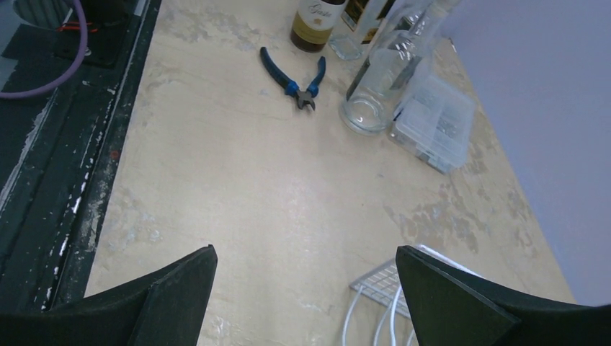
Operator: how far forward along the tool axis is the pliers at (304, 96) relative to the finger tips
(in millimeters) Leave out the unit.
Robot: 387
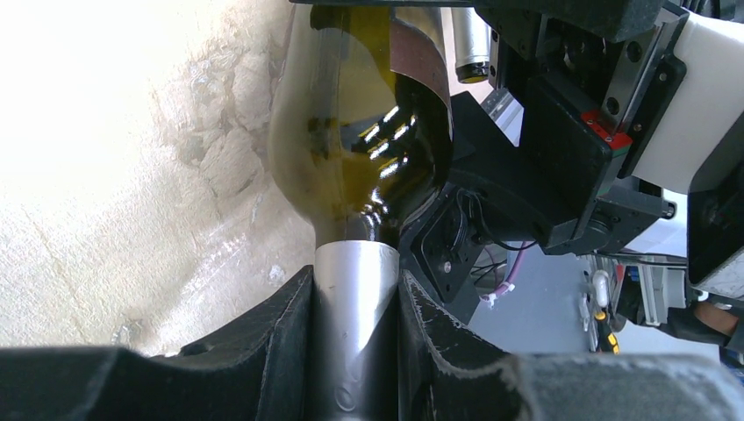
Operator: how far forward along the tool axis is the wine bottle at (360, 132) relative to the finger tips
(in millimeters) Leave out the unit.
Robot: 20
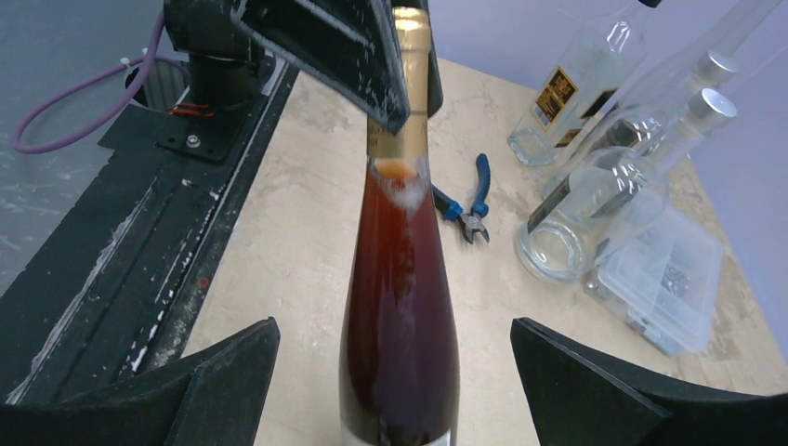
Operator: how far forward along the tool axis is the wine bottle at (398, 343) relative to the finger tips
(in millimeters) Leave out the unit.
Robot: 21
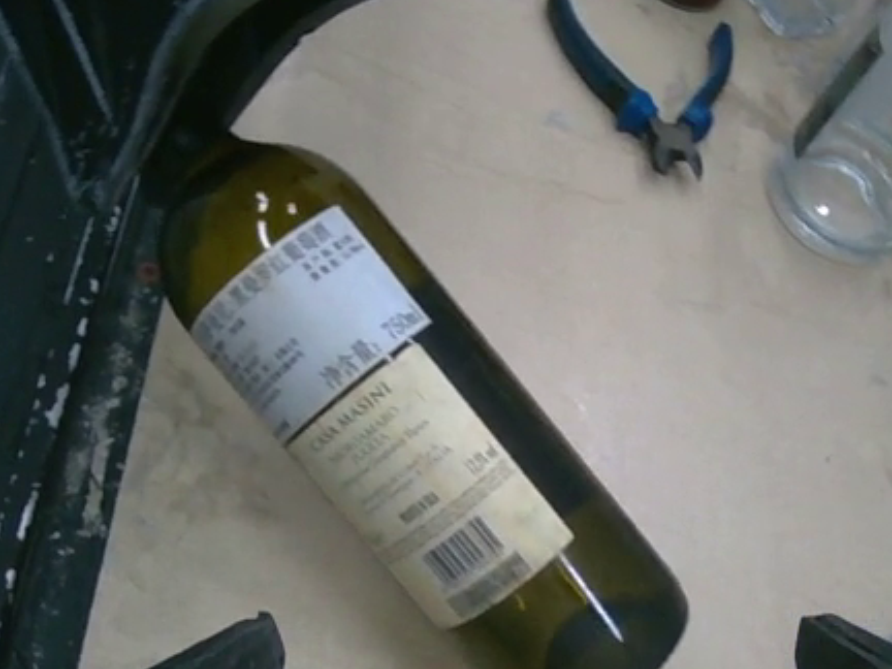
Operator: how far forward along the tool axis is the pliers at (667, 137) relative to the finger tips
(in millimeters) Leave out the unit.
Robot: 399
